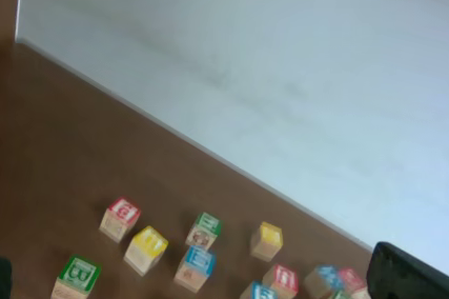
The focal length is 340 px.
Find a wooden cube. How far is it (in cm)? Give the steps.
Location: (147, 247)
Edge pixels: (131, 265), (159, 234)
Span in pixels = √((159 − 131)² + (265 − 234)²) = 42 px
Physical span ≈ 4.5 cm
Distance from the camera = focal length × physical span / span in pixels = 340 × 4.5 / 42 = 36.4 cm
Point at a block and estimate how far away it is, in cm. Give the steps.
Location: (75, 283)
Edge pixels: (60, 276), (90, 291)
Span in pixels = √((90 − 60)² + (291 − 276)²) = 34 px
Physical span ≈ 2.9 cm
Distance from the camera = focal length × physical span / span in pixels = 340 × 2.9 / 34 = 29.0 cm
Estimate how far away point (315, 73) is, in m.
0.507
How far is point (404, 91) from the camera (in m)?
0.472
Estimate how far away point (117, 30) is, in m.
0.604
